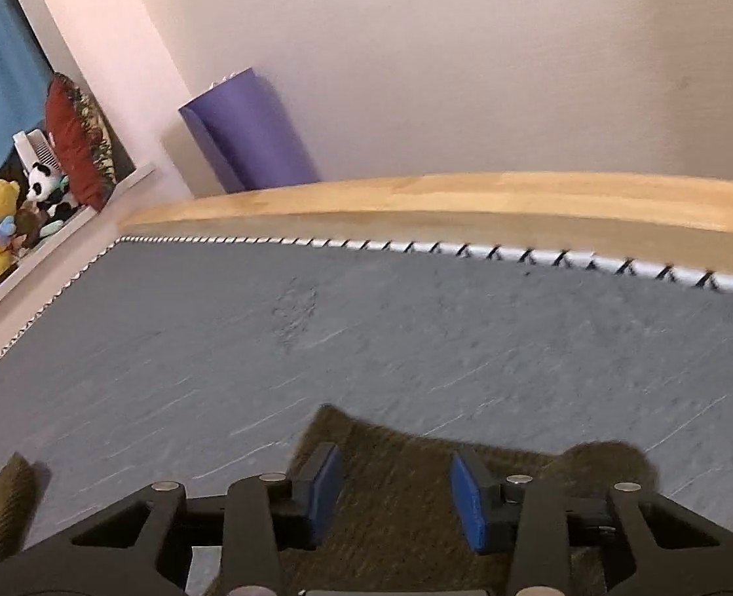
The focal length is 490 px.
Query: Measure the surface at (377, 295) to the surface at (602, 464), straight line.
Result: 278 millimetres
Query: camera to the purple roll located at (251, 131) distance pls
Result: 956 millimetres
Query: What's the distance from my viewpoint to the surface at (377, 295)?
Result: 466 millimetres
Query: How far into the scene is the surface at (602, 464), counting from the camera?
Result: 229 millimetres
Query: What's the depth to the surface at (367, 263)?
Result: 520 millimetres
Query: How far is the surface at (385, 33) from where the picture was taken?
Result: 733 millimetres
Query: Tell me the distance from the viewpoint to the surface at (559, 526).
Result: 72 millimetres
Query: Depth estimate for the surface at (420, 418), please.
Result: 322 millimetres
